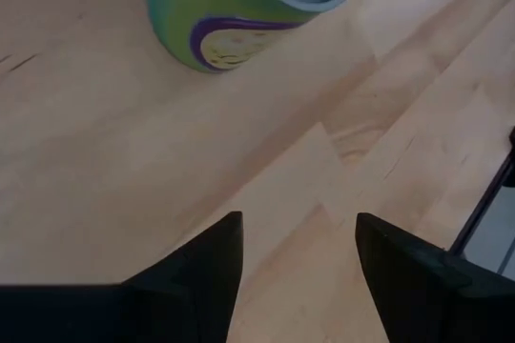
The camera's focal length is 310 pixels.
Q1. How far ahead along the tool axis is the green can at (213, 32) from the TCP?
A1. Approximately 4.5 cm.

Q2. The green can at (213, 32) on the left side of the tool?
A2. Yes.

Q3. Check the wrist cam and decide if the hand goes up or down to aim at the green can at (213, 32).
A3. Up.

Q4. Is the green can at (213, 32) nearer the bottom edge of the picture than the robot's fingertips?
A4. No.

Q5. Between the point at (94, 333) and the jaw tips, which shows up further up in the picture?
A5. The jaw tips.

